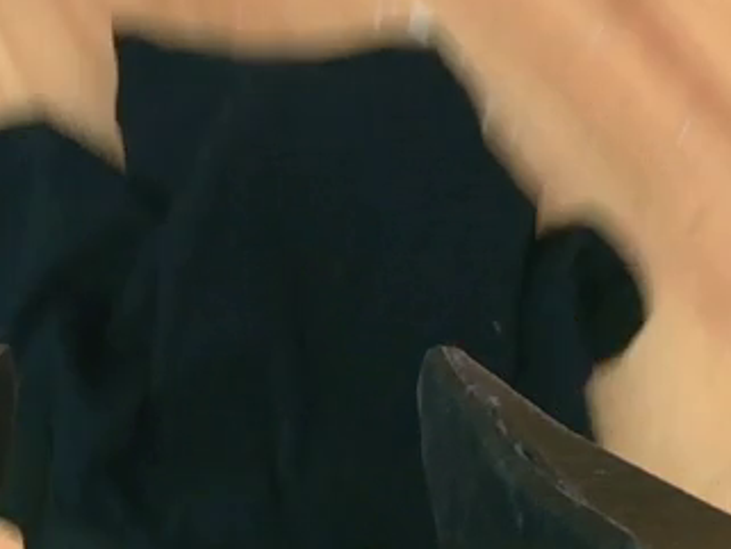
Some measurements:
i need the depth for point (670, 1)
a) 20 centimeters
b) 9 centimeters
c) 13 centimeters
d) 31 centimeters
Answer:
d
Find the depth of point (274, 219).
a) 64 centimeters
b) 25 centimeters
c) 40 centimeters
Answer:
b
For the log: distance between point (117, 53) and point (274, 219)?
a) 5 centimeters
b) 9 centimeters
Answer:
b
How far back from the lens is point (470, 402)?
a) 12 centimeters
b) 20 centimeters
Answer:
a
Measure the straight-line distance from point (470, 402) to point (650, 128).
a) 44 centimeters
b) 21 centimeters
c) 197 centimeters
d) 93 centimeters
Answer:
b
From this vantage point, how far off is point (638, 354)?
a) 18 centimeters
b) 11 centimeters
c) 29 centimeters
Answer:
c
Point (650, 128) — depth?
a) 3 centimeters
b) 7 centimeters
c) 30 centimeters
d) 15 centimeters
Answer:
c
